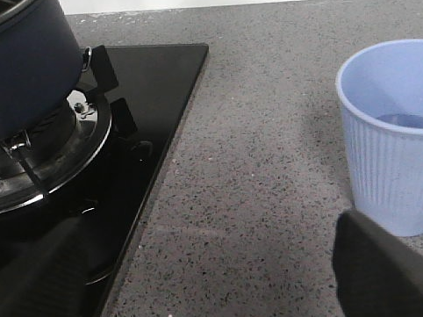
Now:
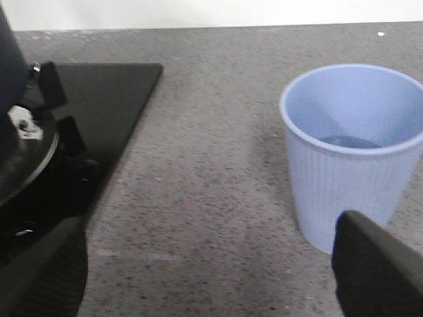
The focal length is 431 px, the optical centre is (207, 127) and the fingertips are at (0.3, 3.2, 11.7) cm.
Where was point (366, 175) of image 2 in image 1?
out of view
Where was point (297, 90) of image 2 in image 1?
[353, 69]
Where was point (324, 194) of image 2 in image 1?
[382, 174]
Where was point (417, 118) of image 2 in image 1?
out of view
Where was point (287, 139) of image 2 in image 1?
[342, 118]
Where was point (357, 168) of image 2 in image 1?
[418, 148]
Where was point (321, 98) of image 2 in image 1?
[378, 76]
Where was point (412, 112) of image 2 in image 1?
out of view
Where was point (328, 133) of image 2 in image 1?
[387, 111]
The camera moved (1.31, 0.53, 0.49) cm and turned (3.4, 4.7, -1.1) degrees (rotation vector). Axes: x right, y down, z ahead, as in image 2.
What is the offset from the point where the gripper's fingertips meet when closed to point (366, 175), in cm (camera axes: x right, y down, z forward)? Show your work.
Match in image 1: out of view, so can't triangulate
Depth by eye ~ 22.1 cm
Right of the camera = (x - centre x) * depth / focal length = (366 - 207) * 22.1 / 431 = 8.2 cm
Down from the camera = (y - centre y) * depth / focal length = (175 - 127) * 22.1 / 431 = 2.5 cm
Offset = (right, down, depth) - fingertips = (8.2, 2.5, 22.1) - (0.3, 3.2, 11.7) = (7.9, -0.7, 10.4) cm
Between the fingers? no
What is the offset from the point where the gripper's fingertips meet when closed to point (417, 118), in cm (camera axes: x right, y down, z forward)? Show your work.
Match in image 1: out of view, so can't triangulate
Depth by eye ~ 24.1 cm
Right of the camera = (x - centre x) * depth / focal length = (417 - 207) * 24.1 / 431 = 11.7 cm
Down from the camera = (y - centre y) * depth / focal length = (118 - 127) * 24.1 / 431 = -0.5 cm
Offset = (right, down, depth) - fingertips = (11.7, -0.5, 24.1) - (0.3, 3.2, 11.7) = (11.4, -3.7, 12.4) cm
Between the fingers? no
